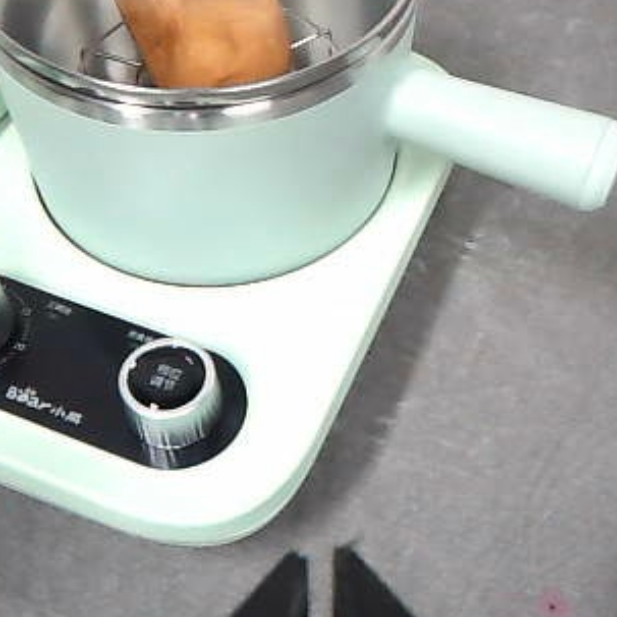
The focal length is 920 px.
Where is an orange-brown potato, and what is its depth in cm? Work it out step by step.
Location: (202, 9)
Opposite edges: (123, 13), (282, 13)
Span in the image = 282 - 123 = 159 px
Real span ≈ 5.9 cm
Distance = focal length * real span / span in the image = 920 * 5.9 / 159 = 34.1 cm
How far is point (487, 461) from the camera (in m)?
0.38
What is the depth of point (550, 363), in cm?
40.2
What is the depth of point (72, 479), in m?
0.31
